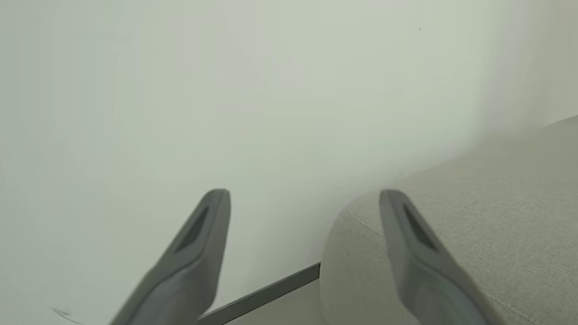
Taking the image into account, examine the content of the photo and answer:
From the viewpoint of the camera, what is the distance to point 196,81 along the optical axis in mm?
704

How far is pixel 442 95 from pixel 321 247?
551mm

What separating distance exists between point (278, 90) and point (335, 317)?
455 millimetres

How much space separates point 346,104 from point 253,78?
25.1 centimetres

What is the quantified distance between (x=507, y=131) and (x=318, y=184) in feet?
2.687

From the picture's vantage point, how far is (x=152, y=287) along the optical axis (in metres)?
0.073

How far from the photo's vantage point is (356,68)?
0.877 m

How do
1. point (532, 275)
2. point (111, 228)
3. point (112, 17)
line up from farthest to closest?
point (111, 228) > point (112, 17) > point (532, 275)

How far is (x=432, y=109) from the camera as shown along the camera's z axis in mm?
1066

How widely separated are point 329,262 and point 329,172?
295 mm

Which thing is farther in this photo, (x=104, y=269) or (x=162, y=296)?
(x=104, y=269)

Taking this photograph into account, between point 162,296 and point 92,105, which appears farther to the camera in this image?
point 92,105

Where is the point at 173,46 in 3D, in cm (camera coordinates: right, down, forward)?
(-19.8, -20.0, 66.6)

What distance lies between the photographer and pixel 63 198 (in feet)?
2.140

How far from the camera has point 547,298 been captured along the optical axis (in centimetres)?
41.1

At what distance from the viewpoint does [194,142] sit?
73.9 cm

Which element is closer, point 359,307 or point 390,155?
point 359,307

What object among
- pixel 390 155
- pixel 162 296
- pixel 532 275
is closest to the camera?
pixel 162 296

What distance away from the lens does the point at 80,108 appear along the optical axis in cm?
62.5

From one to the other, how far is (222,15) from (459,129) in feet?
2.717

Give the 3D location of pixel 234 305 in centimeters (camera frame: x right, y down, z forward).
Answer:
(-12.4, 33.2, 90.5)

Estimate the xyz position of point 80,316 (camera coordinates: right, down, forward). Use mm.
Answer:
(-381, 282, 728)

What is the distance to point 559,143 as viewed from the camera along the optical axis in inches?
30.64
